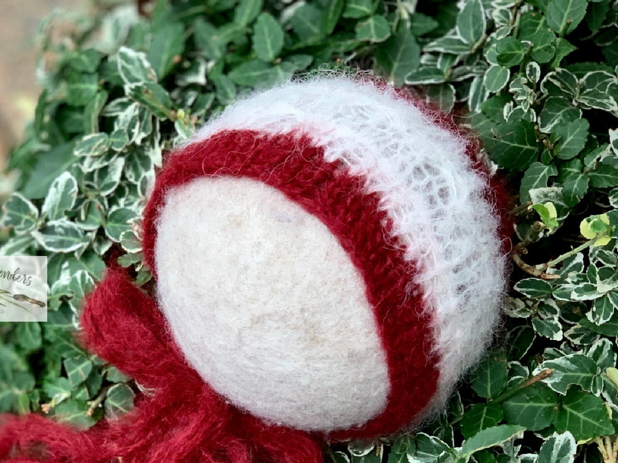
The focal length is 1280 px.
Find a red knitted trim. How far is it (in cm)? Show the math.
Pixel: (352, 234)
Edges: (225, 133), (437, 382)
Size in pixels = sqrt((437 - 225)**2 + (382 - 133)**2) = 327 px
Actual size ~ 10.4 cm
Depth = focal length * actual size / size in pixels = 1280 * 10.4 / 327 = 40.7 cm
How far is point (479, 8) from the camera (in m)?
0.479
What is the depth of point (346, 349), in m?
0.407
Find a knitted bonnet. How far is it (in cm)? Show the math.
Pixel: (328, 257)
Edges: (206, 125), (449, 394)
Size in pixels = sqrt((449 - 206)**2 + (394 - 125)**2) = 363 px
Actual size ~ 11.6 cm
Depth = focal length * actual size / size in pixels = 1280 * 11.6 / 363 = 40.9 cm
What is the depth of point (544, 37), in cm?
45.5
